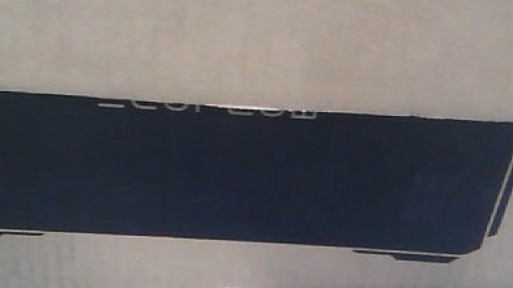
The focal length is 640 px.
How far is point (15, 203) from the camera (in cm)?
26.9
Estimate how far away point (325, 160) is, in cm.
25.8
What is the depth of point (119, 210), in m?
0.271
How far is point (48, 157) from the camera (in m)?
0.256
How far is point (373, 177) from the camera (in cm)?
26.1
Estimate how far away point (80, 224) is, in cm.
27.5
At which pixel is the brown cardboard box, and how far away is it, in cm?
(33, 97), 24.2 cm
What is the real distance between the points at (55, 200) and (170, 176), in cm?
5.0
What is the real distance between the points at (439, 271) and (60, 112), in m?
0.179
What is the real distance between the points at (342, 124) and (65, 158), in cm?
11.1
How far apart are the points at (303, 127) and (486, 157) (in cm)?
7.5
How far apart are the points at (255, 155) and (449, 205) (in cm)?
8.6
